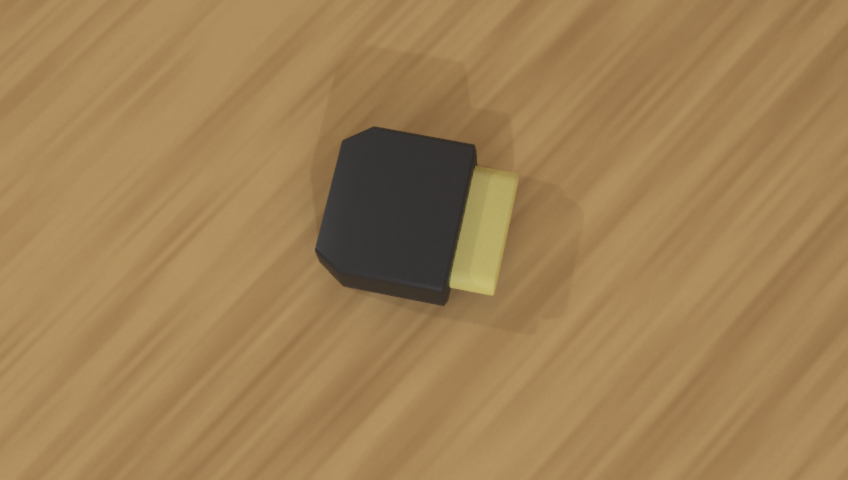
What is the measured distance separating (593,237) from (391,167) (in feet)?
0.150

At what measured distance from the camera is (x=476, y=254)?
1.002 feet

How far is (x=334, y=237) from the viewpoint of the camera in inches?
12.04

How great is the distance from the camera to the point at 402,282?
302 millimetres

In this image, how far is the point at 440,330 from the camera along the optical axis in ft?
1.019

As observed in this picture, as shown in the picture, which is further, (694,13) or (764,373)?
(694,13)

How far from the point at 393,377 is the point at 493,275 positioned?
0.030 m

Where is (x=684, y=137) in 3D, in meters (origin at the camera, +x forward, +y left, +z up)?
(0.321, -0.056, 0.022)

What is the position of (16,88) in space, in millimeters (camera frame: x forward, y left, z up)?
(333, 92, 34)

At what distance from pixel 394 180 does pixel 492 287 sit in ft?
0.099

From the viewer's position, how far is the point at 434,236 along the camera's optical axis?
0.998 ft

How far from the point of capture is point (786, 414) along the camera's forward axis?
301 mm

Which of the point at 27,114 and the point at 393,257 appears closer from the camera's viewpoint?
the point at 393,257

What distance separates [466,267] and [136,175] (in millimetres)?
77

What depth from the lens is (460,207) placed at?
1.004 ft

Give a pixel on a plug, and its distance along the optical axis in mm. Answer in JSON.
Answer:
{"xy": [414, 217], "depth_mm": 306}

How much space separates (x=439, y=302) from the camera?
309 millimetres
